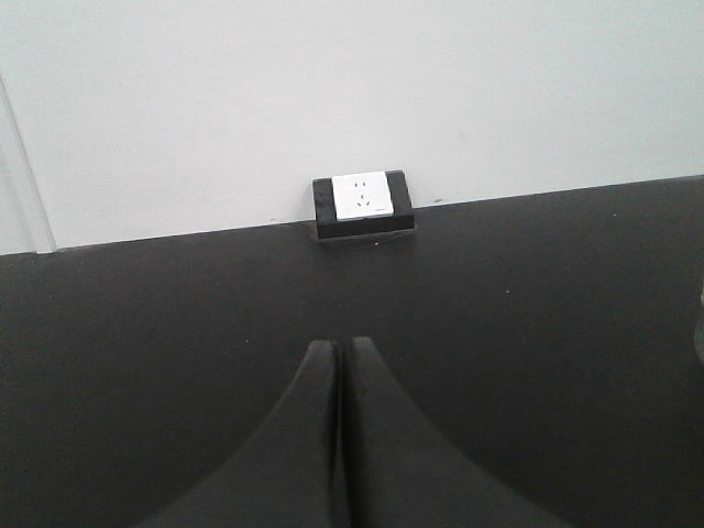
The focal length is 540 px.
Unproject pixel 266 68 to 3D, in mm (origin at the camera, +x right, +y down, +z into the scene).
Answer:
(-107, -246, 784)

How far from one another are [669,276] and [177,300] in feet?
1.862

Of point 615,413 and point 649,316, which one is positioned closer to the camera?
point 615,413

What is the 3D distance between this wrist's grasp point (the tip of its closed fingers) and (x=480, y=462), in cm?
31.6

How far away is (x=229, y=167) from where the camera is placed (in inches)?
32.99

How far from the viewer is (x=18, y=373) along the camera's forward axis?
0.549 metres

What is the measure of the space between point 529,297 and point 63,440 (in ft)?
1.543

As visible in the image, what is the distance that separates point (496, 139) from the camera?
852mm

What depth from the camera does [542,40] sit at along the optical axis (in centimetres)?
79.6

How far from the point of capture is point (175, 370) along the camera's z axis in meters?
0.531

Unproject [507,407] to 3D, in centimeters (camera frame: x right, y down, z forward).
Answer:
(13.4, 13.6, 43.9)

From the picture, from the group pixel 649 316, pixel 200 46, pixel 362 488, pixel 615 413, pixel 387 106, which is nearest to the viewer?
pixel 362 488

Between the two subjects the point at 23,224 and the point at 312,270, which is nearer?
the point at 312,270

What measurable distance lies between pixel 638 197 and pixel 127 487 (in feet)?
2.592

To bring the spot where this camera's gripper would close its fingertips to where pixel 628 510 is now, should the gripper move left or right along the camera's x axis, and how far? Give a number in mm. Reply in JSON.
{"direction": "right", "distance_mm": 181}

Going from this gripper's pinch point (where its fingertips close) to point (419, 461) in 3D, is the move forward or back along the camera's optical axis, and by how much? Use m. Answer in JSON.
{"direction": "back", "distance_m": 0.049}

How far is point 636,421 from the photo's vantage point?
412mm

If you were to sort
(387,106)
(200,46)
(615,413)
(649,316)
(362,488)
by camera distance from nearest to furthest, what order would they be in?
(362,488) → (615,413) → (649,316) → (200,46) → (387,106)

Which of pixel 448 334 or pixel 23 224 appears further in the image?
pixel 23 224

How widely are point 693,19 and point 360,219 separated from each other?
1.889 feet

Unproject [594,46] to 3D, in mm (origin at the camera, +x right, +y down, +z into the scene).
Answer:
(374, -285, 807)

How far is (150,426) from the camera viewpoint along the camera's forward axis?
460 millimetres

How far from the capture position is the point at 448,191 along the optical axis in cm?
88.1

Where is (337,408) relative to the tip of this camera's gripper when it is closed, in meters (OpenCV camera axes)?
(-0.001, 0.001, -0.022)

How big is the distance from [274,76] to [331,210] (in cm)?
21.2

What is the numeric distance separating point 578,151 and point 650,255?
0.267 metres

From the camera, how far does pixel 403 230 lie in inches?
31.48
